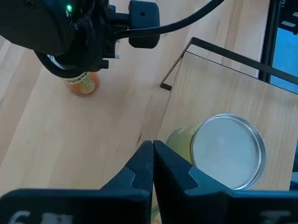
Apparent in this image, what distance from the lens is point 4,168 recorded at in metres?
0.353

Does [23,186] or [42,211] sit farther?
[23,186]

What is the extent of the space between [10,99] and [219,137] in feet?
1.297

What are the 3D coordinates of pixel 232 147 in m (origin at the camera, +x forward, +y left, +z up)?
(0.188, -0.075, -0.032)

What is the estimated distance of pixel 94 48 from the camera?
0.204 m

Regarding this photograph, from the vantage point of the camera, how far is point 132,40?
0.823ft

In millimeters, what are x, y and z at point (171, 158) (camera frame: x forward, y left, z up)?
(82, -9, -19)

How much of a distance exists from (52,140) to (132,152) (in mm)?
161

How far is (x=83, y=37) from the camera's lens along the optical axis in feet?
0.651

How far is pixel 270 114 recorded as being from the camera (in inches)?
12.25

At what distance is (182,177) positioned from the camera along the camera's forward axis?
6.6 cm

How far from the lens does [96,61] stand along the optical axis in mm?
214

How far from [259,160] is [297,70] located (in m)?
1.724

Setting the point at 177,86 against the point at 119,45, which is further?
the point at 119,45

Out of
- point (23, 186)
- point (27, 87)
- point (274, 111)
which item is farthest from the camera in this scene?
point (27, 87)

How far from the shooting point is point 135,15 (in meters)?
0.247

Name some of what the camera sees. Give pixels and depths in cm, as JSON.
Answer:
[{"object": "shelf", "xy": [223, 100], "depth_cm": 30.1}]

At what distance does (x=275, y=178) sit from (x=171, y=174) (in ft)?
0.943
